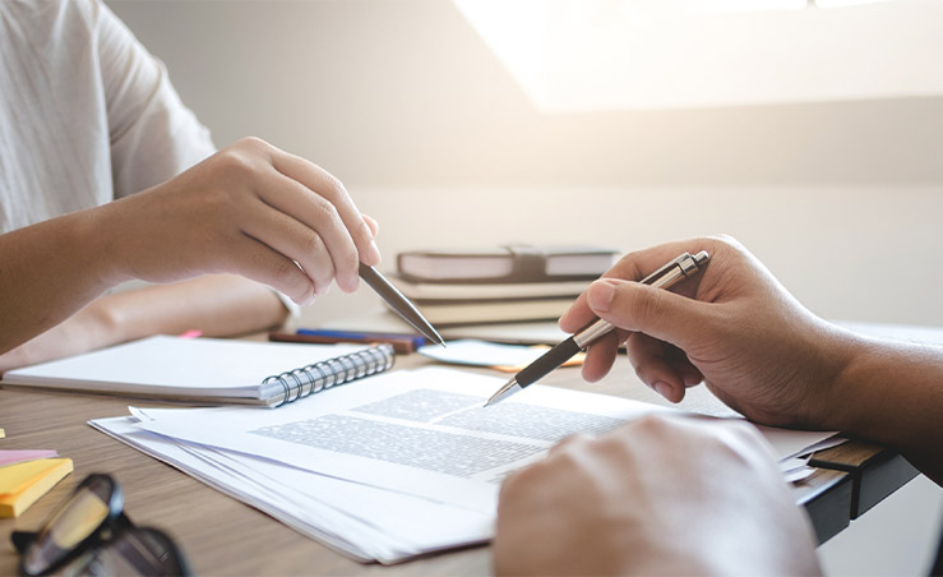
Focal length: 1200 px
How far is the stack of books located at (498, 281) beyond the silver pen located at (597, 327) as seen from the camera? (in meters)
0.254

what's the real distance the surface at (710, 65) to the stack of books located at (498, 281)
(in meters)
0.357

Please compare the surface at (710, 65) and the surface at (423, 289) and say which is nearer to the camera.
surface at (423, 289)

Estimate depth: the surface at (41, 63). (in meters)
0.943

I'd like the distance from the camera to the surface at (800, 192). (in meters)
1.028

How far would I have to move to get from the surface at (423, 289) to the surface at (800, 192) in a straight line? (in meters)
0.372

From the silver pen located at (597, 327), how far is the surface at (41, 63)? (in meters)
0.562

